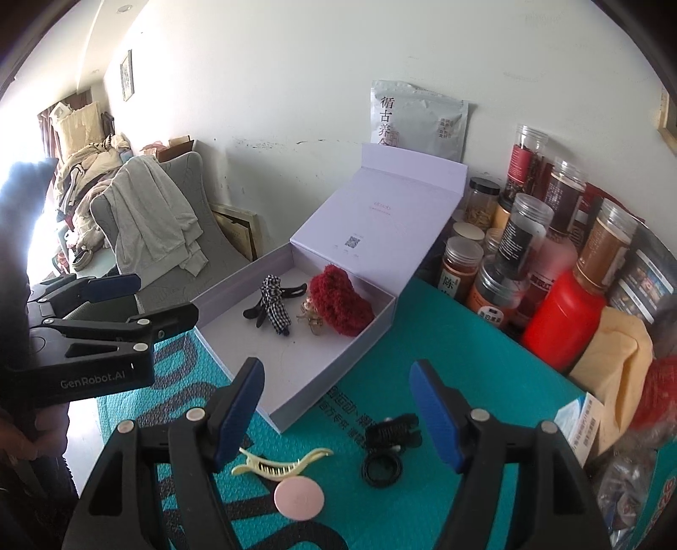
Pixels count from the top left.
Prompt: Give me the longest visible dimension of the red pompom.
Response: 93 millimetres

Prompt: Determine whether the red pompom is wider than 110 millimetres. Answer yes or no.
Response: no

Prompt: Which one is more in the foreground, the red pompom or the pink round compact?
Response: the pink round compact

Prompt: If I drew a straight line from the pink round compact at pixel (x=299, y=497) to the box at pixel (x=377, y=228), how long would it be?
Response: 393 millimetres

